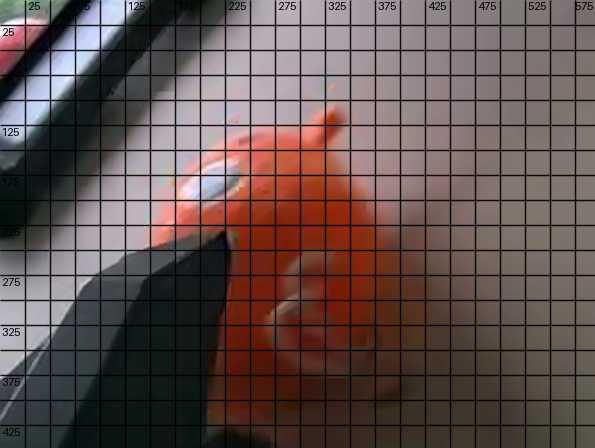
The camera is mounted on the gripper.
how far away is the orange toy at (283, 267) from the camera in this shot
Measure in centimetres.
About 17.2 cm.

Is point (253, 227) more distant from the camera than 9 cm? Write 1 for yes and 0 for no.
1

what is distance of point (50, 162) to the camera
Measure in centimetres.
About 38.9 cm.

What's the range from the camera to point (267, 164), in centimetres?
About 18.3 cm.

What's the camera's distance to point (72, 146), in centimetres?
About 39.4 cm.

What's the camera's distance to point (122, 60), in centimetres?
About 40.2 cm.

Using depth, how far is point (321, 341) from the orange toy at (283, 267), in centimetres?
About 1.8 cm.

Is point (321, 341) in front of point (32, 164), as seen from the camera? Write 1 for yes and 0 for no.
1

